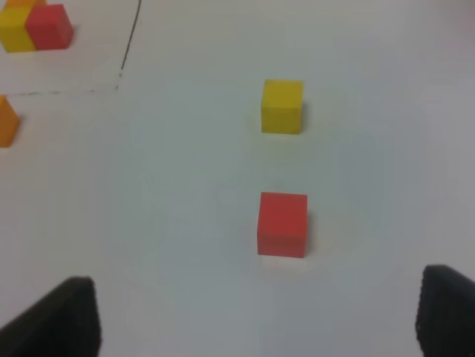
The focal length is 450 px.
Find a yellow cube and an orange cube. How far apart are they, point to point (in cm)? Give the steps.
Yellow cube: pixel (282, 107), depth ≈ 45.4 cm
Orange cube: pixel (7, 120), depth ≈ 48.6 cm
Difference across the image ≈ 29.1 cm
Depth difference = 48.6 - 45.4 = 3.2 cm
Distance = √(difference across the image² + depth difference²) = √(29.1² + 3.2²) = 29.3 cm
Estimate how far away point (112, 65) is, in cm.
56.8
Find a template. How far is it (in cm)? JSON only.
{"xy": [36, 25], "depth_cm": 56.3}
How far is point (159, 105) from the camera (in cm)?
52.2
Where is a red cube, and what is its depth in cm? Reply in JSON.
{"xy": [282, 223], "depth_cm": 37.2}
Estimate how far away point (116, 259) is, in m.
0.40
